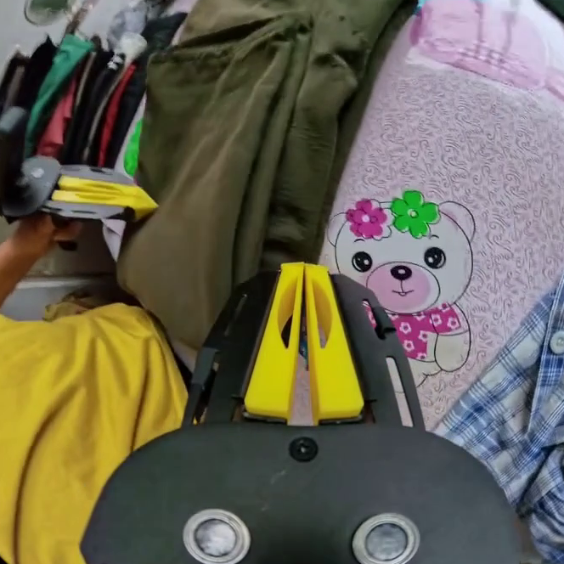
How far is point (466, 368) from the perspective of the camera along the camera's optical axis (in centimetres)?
14.9

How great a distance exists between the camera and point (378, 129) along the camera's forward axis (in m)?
0.180

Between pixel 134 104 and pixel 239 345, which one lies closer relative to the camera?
pixel 239 345

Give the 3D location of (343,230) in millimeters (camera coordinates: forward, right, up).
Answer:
(206, 55, 46)

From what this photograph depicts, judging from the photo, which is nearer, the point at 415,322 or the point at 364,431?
the point at 364,431

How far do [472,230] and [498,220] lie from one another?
24 millimetres

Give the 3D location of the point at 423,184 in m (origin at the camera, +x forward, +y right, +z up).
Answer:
(0.166, 0.118, 0.080)

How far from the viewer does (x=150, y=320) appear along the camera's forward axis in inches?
14.79

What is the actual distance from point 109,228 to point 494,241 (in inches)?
28.24

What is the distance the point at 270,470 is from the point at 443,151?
0.232 metres

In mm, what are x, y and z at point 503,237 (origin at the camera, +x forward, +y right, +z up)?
(133, 173, 31)

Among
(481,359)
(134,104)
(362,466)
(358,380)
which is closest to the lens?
(362,466)

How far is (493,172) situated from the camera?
0.131 metres

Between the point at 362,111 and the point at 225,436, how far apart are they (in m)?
0.261

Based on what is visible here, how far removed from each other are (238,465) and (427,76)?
0.296m

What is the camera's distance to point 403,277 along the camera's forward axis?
179 mm

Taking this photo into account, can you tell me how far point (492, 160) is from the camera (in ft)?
0.426

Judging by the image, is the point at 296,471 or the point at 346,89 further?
the point at 346,89

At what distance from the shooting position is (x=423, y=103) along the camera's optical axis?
153 millimetres

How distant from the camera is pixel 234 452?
46mm

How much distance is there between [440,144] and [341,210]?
0.109 m

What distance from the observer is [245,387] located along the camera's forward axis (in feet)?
0.217

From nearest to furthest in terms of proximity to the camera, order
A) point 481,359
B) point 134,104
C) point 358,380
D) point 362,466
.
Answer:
point 362,466
point 358,380
point 481,359
point 134,104
